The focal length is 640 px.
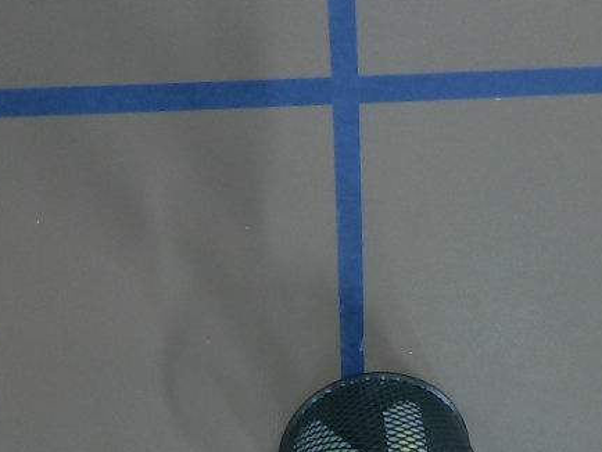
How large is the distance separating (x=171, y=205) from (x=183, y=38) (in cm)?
6.2

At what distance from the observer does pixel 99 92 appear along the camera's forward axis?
23.7cm

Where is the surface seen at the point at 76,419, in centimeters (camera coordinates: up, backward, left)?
(-7.9, -26.7, 9.2)

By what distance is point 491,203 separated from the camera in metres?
0.25

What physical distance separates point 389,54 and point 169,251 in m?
0.11

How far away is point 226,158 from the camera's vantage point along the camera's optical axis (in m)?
0.24

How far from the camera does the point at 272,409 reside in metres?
0.27

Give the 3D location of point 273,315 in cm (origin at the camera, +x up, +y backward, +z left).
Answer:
(-3.6, -25.9, 1.1)

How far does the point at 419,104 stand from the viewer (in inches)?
9.45

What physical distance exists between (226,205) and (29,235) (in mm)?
75

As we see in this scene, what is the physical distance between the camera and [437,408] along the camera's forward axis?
0.25m

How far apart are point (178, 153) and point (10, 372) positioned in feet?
0.37

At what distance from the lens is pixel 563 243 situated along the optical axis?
10.00 inches

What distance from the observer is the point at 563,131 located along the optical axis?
243mm

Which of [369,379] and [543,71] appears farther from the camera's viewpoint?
[369,379]

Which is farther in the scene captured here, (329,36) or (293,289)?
(293,289)

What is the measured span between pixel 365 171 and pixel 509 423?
0.420 feet

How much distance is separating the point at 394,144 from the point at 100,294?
12.8 cm

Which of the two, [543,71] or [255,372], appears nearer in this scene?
[543,71]

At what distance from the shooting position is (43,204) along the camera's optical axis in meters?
0.25

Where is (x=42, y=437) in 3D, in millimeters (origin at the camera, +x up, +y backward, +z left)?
(-87, -269, 106)
